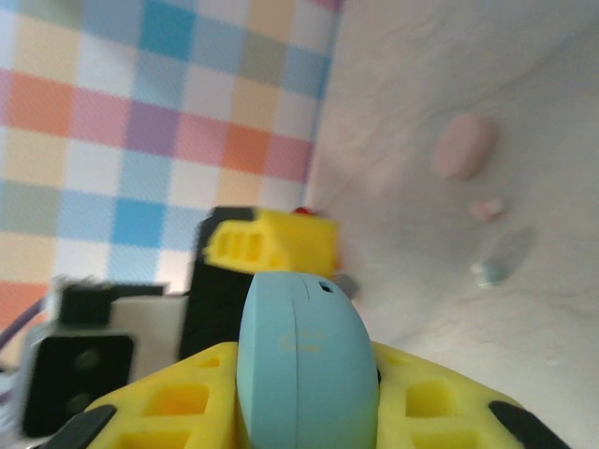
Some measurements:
Give me the range from the camera to the case at pixel (304, 360).
Options: 0.066 m | 0.034 m
0.066 m
distance from camera to the spot at (19, 106)?
Options: 0.367 m | 0.592 m
0.592 m
Quick one: depth of the spot at (222, 314)?
Options: 0.303 m | 0.185 m
0.185 m
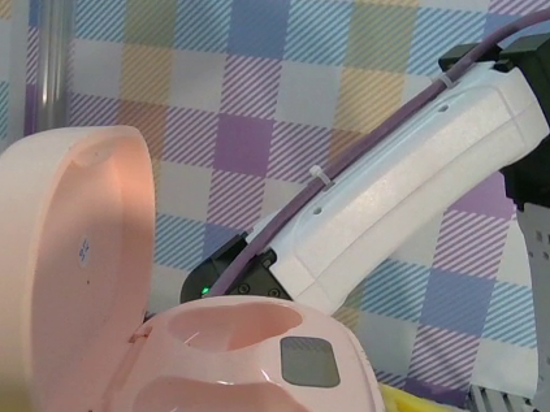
Give me the range from the camera to the spot at (29, 66).
Options: 1.685 m | 0.800 m
0.800 m
distance from camera to the spot at (154, 411)?
Options: 0.022 m | 0.065 m | 0.038 m | 0.013 m
0.065 m
Quick one: depth of the spot at (16, 198)?
Options: 0.227 m | 0.487 m | 0.106 m | 0.049 m
0.049 m
